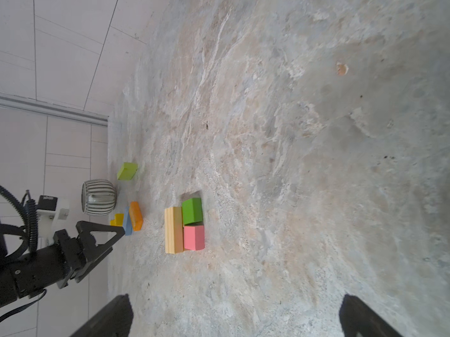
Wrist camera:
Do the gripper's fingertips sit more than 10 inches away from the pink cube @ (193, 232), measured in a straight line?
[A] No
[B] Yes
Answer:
[A]
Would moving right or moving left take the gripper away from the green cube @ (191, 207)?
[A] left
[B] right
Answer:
[B]
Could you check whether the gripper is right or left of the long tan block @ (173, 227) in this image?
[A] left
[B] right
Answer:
[B]
